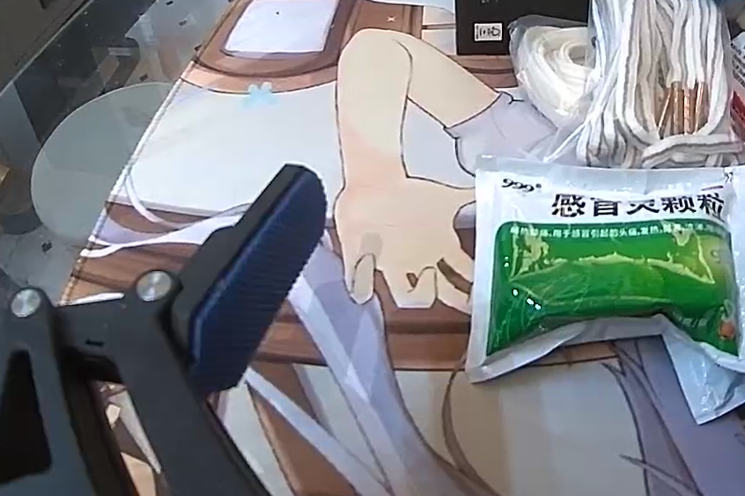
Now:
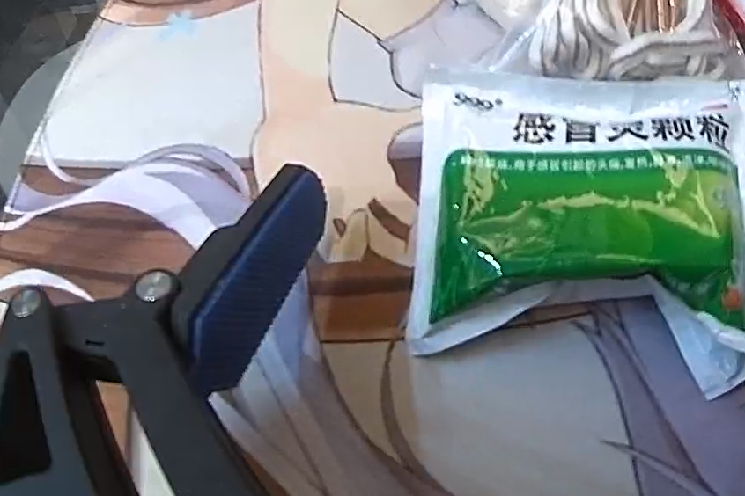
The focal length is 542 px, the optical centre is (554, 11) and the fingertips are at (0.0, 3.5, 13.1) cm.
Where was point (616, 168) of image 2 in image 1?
[634, 234]
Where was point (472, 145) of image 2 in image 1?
[519, 218]
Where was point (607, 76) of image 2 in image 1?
[636, 168]
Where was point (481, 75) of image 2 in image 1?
[526, 164]
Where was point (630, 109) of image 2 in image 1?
[644, 190]
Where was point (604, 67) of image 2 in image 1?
[637, 162]
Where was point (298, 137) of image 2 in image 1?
[375, 204]
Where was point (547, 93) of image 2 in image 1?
[578, 178]
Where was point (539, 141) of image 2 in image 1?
[572, 215]
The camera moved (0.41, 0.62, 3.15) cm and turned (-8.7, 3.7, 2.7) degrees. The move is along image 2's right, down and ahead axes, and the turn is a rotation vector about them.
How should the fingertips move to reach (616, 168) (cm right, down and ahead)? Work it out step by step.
Same point in image 1: (634, 234)
Lens distortion: too large to triangulate
Estimated depth ≈ 10.9 cm
Right of the camera ≈ 1.3 cm
Down from the camera ≈ 3.3 cm
Offset = (right, down, depth) - fingertips = (1.3, 3.3, 10.9) - (0.0, 3.5, 13.1) = (1.3, -0.2, -2.2) cm
Would closing now pinch that exact spot? yes
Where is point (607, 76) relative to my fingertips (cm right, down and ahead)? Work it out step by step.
Same point in image 1: (636, 168)
Lens distortion: small
Without the rotation = (636, 168) rotated by (8.7, -3.7, -2.7) degrees = (604, 78)
Disparity in x = 604 - 607 = -3 px, too small to triangulate
Estimated depth ≈ 13.7 cm
Right of the camera = (x - centre x) · depth / focal length = (607 - 554) · 13.7 / 542 = 1.3 cm
Down from the camera = (y - centre y) · depth / focal length = (76 - 11) · 13.7 / 542 = 1.6 cm
Offset = (right, down, depth) - fingertips = (1.3, 1.6, 13.7) - (0.0, 3.5, 13.1) = (1.3, -1.9, 0.6) cm
Would closing now pinch that exact spot? maybe
